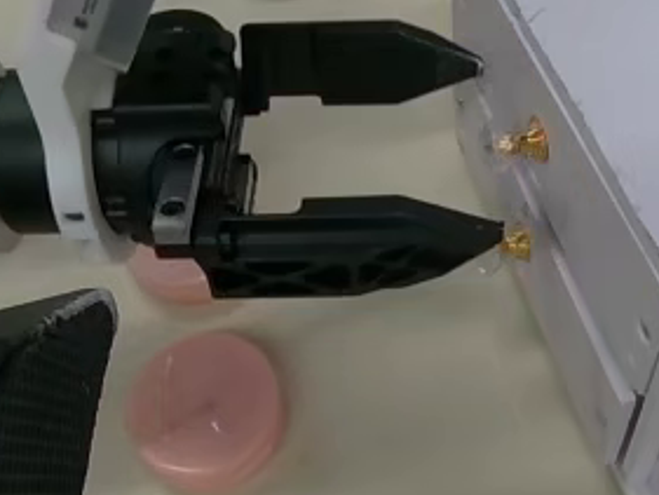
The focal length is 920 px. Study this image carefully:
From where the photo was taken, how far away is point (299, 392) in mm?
331

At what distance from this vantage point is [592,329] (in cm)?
27.0

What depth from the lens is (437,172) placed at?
14.91 inches

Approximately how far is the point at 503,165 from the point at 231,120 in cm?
10.2

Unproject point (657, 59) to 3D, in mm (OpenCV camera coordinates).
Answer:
(87, -50, 243)

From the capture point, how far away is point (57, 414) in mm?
85

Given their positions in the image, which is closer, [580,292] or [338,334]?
[580,292]

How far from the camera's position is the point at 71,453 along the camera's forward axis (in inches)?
3.55

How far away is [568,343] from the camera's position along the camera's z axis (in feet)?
0.979

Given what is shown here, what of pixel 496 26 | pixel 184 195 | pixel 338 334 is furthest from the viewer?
pixel 338 334

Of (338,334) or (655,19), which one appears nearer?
(655,19)

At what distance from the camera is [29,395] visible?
7.8 cm

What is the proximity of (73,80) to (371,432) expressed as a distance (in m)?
0.159

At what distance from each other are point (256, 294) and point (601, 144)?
3.90 inches

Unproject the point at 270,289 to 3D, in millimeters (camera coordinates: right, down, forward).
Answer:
(-16, 11, 252)

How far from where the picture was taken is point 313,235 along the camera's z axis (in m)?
0.237

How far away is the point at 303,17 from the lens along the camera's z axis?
444mm

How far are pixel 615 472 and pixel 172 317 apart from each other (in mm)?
169

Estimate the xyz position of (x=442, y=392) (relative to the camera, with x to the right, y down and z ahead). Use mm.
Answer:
(39, 51, 325)

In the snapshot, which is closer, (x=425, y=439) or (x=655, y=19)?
(x=655, y=19)

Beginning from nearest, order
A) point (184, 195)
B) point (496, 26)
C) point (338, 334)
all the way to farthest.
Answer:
point (184, 195)
point (496, 26)
point (338, 334)

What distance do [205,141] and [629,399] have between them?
137 millimetres

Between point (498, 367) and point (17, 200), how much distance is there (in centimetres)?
17.2
